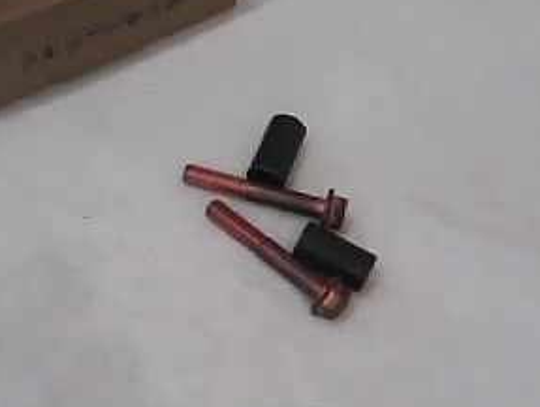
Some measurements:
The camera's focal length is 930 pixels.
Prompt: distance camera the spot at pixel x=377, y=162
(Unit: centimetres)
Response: approximately 43.9 centimetres

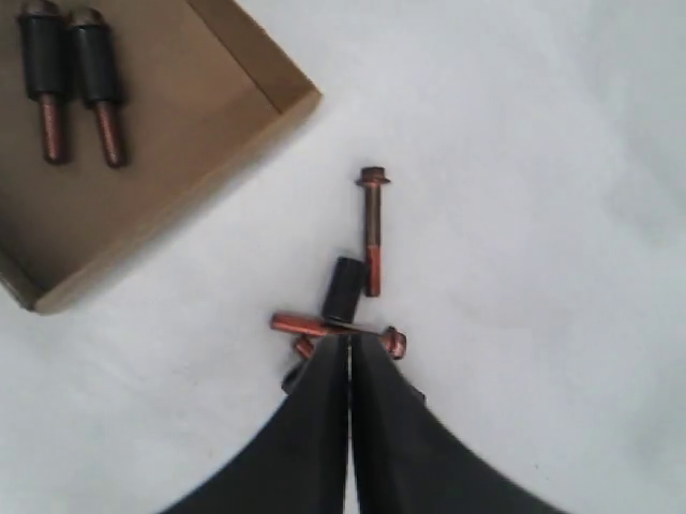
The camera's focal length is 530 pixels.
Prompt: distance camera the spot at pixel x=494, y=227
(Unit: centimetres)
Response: approximately 32.8 centimetres

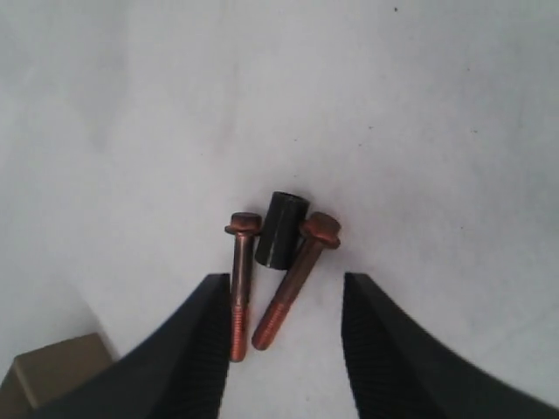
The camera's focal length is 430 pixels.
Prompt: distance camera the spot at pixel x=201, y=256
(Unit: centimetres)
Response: approximately 23.5 centimetres

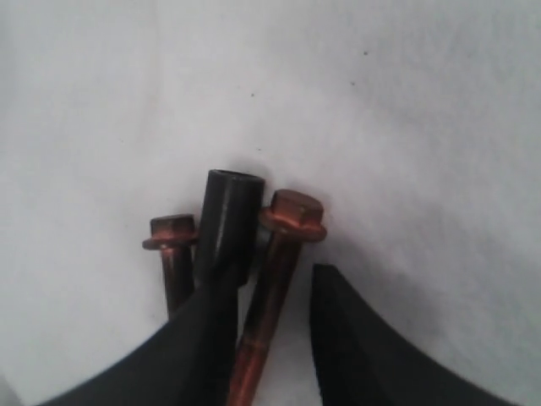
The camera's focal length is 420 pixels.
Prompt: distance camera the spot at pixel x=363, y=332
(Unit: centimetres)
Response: approximately 8.1 centimetres

